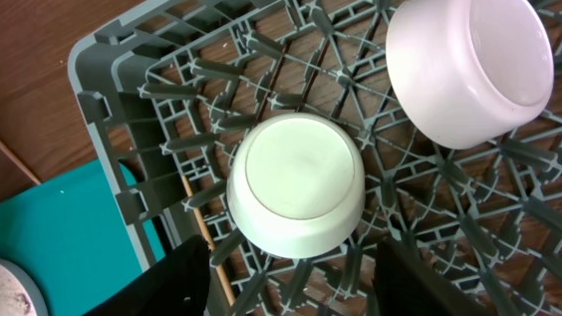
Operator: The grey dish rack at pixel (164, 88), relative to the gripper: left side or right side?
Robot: left
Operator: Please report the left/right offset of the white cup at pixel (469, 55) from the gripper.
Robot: right 9.9 cm
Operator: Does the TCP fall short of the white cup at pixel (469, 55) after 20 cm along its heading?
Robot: no
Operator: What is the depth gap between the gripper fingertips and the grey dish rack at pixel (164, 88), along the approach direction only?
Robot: 21.6 cm
